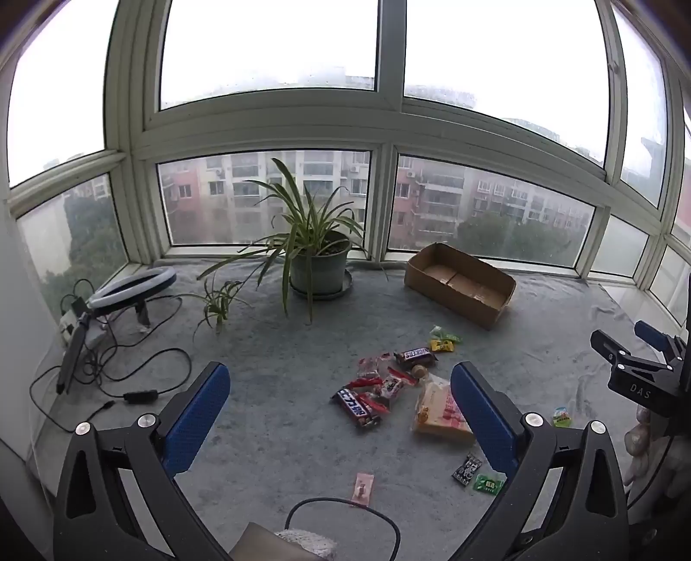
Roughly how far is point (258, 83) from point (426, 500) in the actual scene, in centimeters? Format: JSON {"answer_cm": 87.3}
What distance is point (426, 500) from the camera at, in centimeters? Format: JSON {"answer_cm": 24.4}
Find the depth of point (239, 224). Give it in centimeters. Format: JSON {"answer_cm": 72.8}
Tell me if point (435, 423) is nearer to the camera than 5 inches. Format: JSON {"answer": false}
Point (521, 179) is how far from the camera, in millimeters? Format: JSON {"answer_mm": 608}
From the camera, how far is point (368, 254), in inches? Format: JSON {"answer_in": 28.8}
